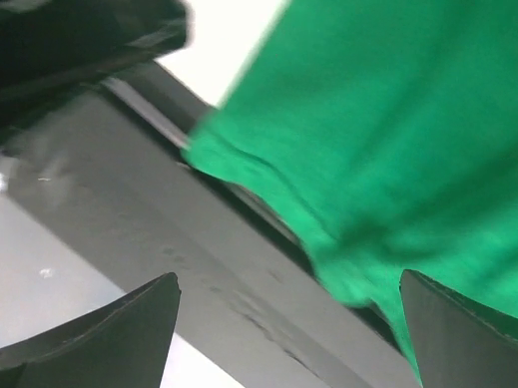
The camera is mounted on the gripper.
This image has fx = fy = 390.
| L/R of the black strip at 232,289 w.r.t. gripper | Left |
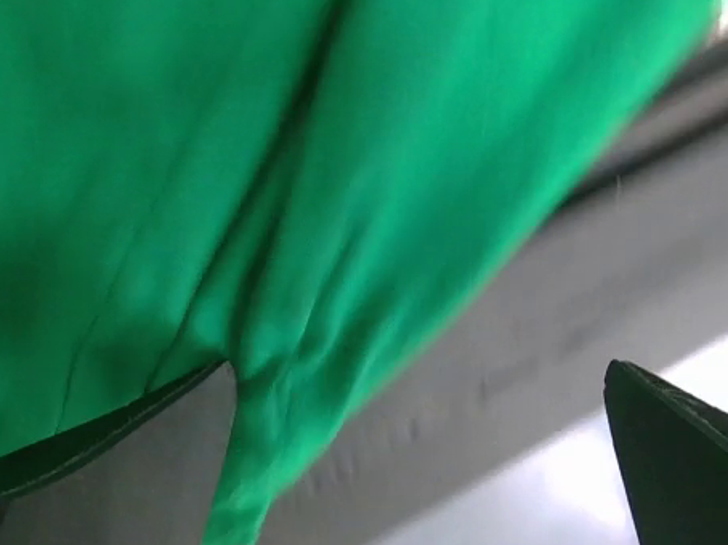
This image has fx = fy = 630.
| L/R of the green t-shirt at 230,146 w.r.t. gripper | Left |
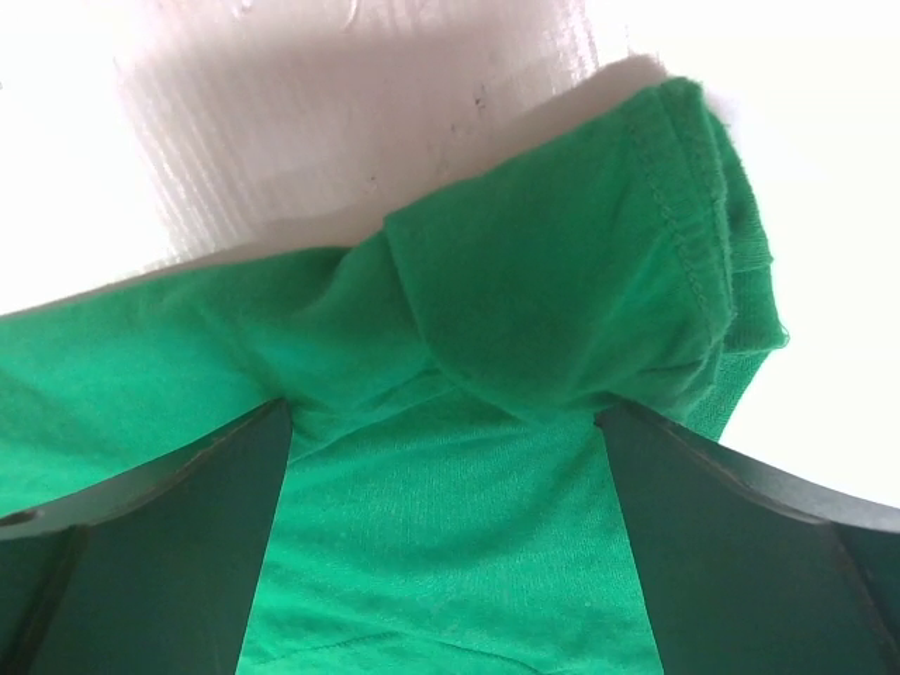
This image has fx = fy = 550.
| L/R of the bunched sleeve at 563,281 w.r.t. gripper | Right |
